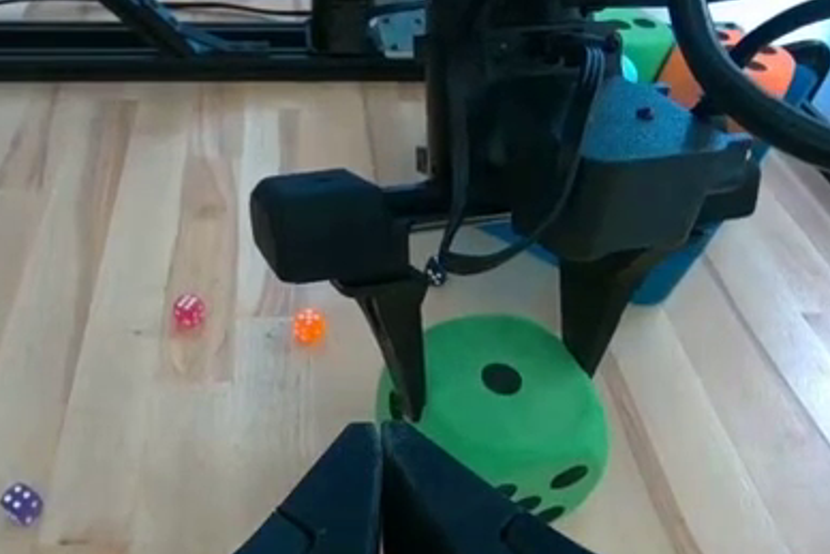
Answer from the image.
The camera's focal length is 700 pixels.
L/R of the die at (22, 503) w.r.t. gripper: left
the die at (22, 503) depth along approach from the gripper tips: 17.4 centimetres
